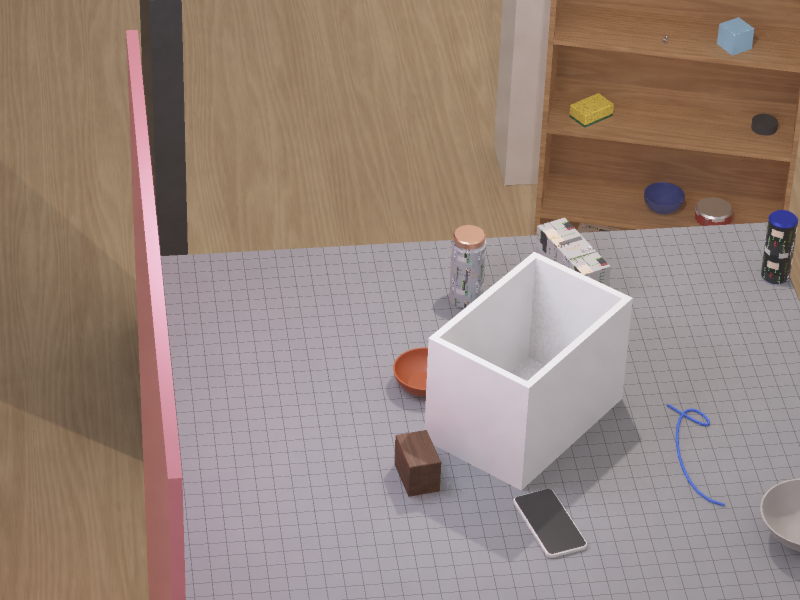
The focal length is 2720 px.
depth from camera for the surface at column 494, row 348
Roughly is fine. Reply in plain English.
As far as I can tell, the surface at column 494, row 348 is 4.6 metres from the camera.

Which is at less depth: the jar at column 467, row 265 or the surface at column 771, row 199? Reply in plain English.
Comparing how far the jar at column 467, row 265 and the surface at column 771, row 199 are from the camera, the nearer is the jar at column 467, row 265.

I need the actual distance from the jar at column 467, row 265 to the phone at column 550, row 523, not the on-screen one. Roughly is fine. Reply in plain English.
The Euclidean distance from the jar at column 467, row 265 to the phone at column 550, row 523 measures 0.6 metres.

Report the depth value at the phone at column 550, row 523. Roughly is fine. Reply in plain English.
The depth of the phone at column 550, row 523 is 4.4 metres.

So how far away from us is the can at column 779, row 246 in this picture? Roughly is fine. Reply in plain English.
The can at column 779, row 246 is at a depth of 4.9 metres.

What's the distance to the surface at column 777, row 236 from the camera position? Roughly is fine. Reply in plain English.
From the viewpoint of this photo, the surface at column 777, row 236 is 4.9 metres away.

